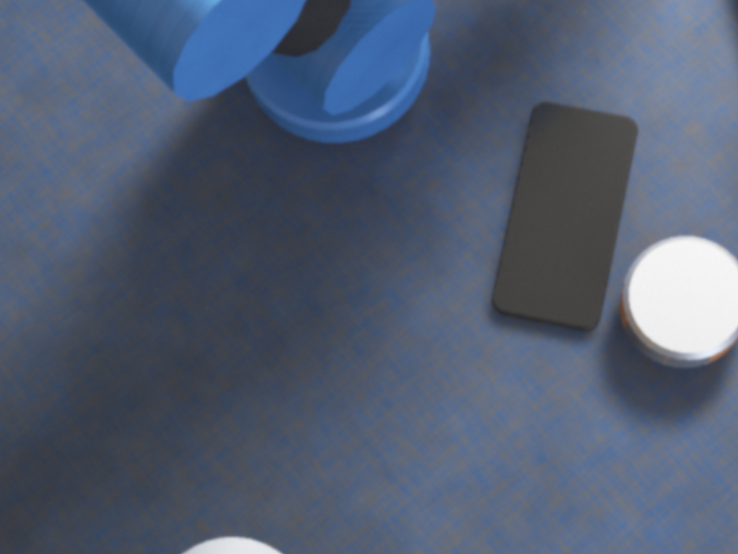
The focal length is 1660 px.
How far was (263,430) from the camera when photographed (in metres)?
1.14

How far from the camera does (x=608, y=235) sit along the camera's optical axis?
114.6cm

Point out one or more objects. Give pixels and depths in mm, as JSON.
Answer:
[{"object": "phone", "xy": [565, 217], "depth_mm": 1152}, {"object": "can", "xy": [684, 302], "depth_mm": 1103}]

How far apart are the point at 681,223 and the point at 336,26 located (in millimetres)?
285

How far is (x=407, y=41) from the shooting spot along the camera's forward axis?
111.4 centimetres

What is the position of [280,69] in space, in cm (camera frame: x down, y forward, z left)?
(-14.5, 116.7, 6.2)

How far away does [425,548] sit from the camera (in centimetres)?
110.9

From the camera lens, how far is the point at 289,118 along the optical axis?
3.806ft

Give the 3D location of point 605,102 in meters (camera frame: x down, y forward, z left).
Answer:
(-0.124, 1.179, -0.168)

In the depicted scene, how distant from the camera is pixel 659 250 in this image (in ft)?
3.65

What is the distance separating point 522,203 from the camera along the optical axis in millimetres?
1157

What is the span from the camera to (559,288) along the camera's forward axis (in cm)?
113.9

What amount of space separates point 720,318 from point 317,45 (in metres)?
0.32
